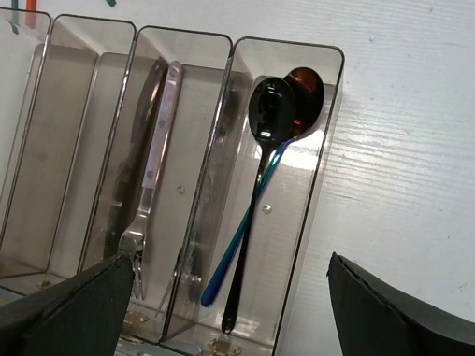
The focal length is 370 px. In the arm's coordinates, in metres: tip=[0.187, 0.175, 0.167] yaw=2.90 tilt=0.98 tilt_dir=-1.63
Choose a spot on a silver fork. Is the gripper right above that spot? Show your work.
Silver fork: pixel (134, 238)
Where the gripper would land: (287, 257)
Error right in the picture ≈ -0.131 m
Error up in the picture ≈ 0.014 m
Picture right, in the arm's axes = (cos(yaw), sin(yaw)) = (cos(2.90), sin(2.90)) = (-0.971, 0.239)
Picture up, in the arm's axes = (-sin(yaw), cos(yaw)) = (-0.239, -0.971)
Move = error right * picture right + error up * picture up = -0.131 * (-0.971, 0.239) + 0.014 * (-0.239, -0.971) = (0.124, -0.045) m
Goal = tip + move = (0.187, 0.175) + (0.124, -0.045) = (0.311, 0.130) m
Distance to move = sqrt(0.124^2 + (-0.045)^2) = 0.132 m
Lined up (within 0.02 m)? 0.132 >= 0.02, so no
